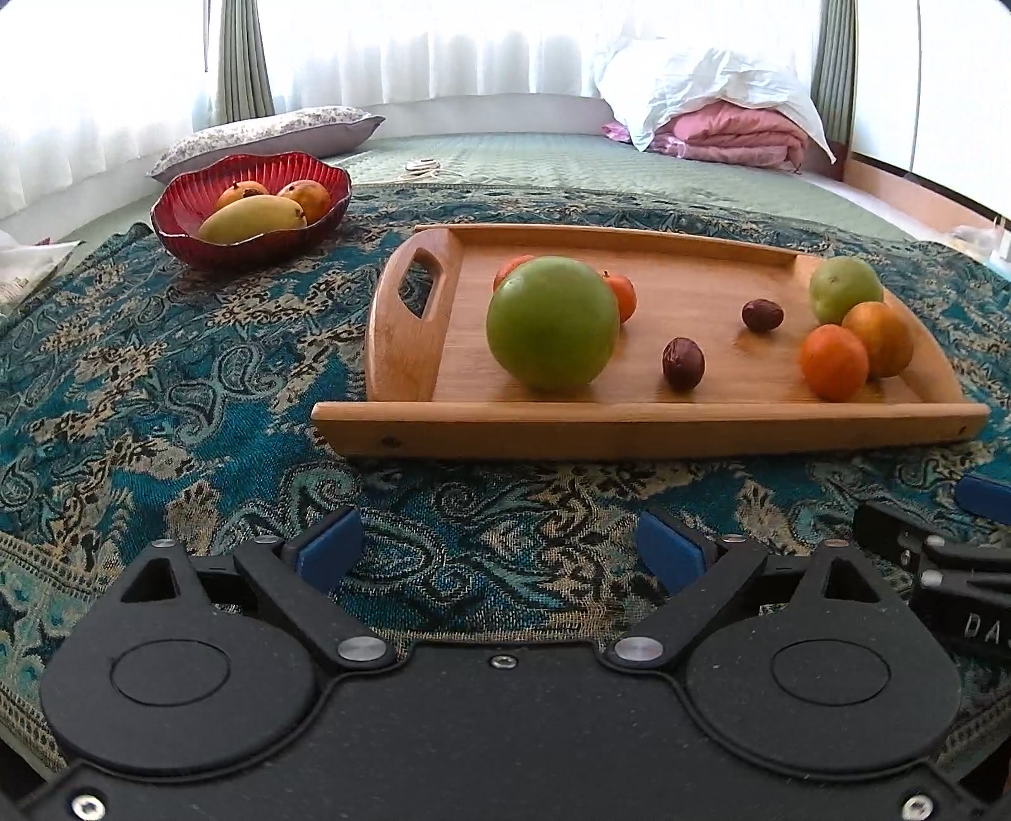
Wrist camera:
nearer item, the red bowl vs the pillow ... the red bowl
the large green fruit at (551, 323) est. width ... 55 millimetres
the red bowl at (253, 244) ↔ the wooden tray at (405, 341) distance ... 241 millimetres
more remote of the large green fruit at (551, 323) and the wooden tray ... the wooden tray
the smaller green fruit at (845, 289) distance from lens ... 241 millimetres
